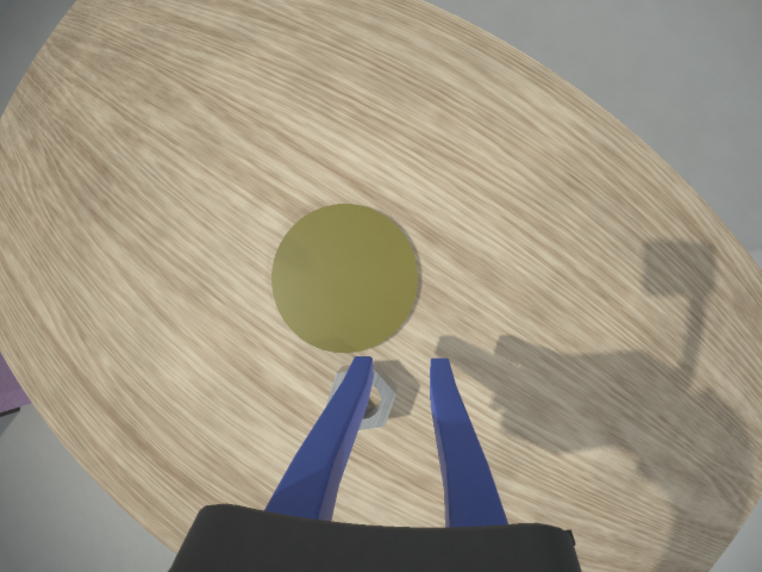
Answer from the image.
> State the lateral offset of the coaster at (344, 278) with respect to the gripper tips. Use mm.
left: 40 millimeters
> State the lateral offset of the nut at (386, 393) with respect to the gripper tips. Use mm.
left: 12 millimeters
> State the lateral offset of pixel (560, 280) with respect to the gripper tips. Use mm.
right: 105 millimeters
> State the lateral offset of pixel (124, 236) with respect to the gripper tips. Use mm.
left: 233 millimeters
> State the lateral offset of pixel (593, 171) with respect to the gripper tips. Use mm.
right: 137 millimeters
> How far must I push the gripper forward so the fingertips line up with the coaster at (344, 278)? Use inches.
2.6 inches
